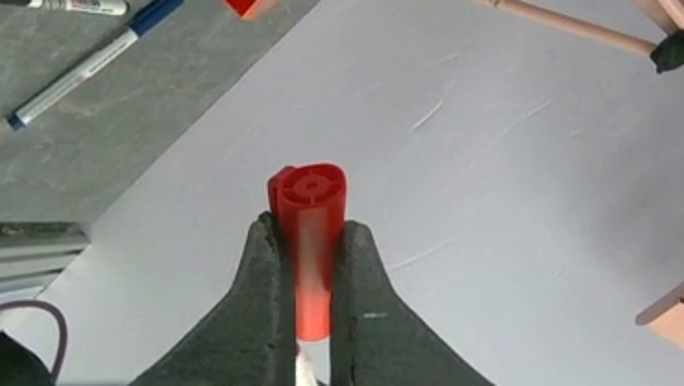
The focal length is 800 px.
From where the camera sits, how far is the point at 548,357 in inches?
32.75

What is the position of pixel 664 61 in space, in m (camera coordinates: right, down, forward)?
(0.276, -0.113, 0.682)

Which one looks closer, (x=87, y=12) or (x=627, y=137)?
(x=87, y=12)

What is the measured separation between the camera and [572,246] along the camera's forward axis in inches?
32.65

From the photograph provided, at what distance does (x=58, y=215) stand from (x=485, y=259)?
0.424 m

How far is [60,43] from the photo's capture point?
478 mm

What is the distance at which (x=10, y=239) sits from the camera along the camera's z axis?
0.685m

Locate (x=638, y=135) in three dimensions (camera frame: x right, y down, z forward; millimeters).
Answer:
(304, -60, 824)

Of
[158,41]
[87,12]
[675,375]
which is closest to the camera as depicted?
[87,12]

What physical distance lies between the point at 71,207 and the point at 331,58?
306mm

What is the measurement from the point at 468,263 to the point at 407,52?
0.229m

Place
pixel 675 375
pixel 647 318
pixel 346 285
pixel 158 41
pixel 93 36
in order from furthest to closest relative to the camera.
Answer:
pixel 675 375
pixel 647 318
pixel 158 41
pixel 93 36
pixel 346 285

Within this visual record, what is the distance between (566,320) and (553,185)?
0.138 metres

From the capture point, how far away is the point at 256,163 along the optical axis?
854 mm

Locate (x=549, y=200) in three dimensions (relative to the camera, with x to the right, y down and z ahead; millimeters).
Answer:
(213, 6, 831)

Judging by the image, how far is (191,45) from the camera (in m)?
0.650

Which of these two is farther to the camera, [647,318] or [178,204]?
[178,204]

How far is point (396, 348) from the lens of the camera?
0.086 m

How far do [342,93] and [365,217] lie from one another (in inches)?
5.24

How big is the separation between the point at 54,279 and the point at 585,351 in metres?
0.567

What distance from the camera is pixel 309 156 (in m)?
0.850

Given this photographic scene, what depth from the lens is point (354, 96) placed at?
33.34 inches

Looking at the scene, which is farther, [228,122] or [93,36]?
[228,122]
